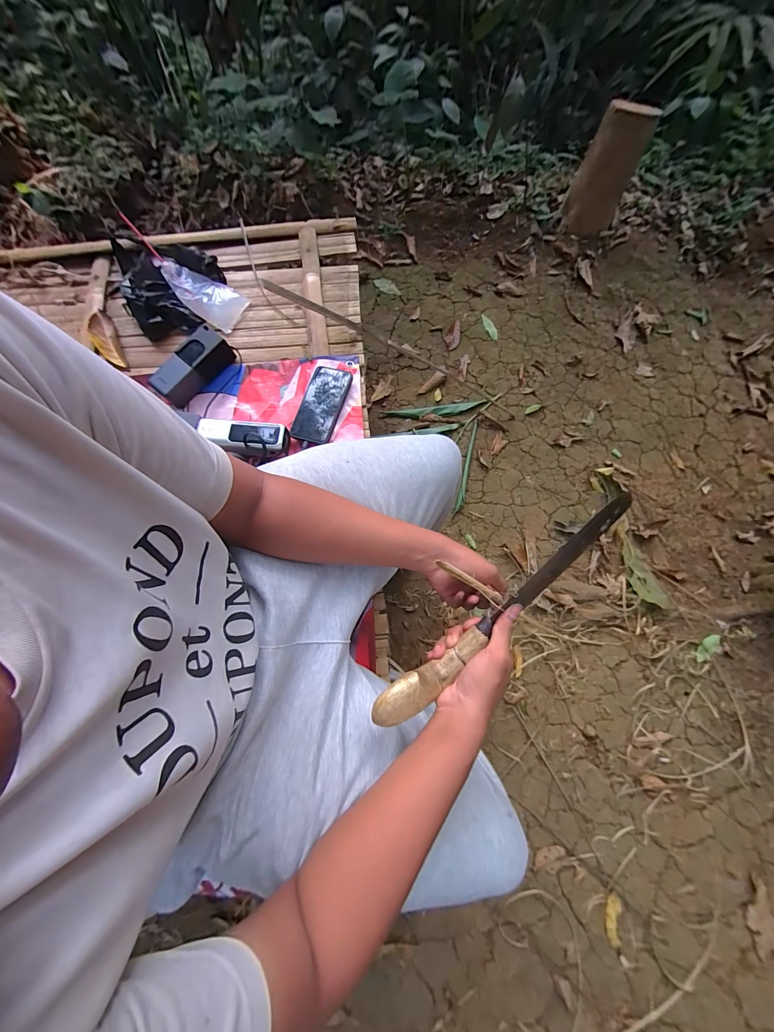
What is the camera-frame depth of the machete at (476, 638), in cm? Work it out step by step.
Edge pixels: (373, 721), (630, 507)
Physical size across the line of sight ~ 37.1 cm
Size in the image = sqrt((630 - 373)**2 + (721 - 507)**2) = 334 px
Focal length ~ 340 px
Distance from the camera = focal length * physical size / size in the image = 340 * 37.1 / 334 = 37.8 cm
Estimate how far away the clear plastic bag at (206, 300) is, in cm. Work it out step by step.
Edge pixels: (153, 259), (241, 318)
Physical size across the line of sight ~ 22.1 cm
Size in the image = sqrt((241 - 153)**2 + (318 - 259)**2) = 106 px
Distance from the camera = focal length * physical size / size in the image = 340 * 22.1 / 106 = 70.9 cm
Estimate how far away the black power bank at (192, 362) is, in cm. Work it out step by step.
Edge pixels: (223, 338), (162, 398)
Physical size across the line of sight ~ 16.5 cm
Size in the image = sqrt((223 - 162)**2 + (398 - 338)**2) = 86 px
Distance from the camera = focal length * physical size / size in the image = 340 * 16.5 / 86 = 65.2 cm
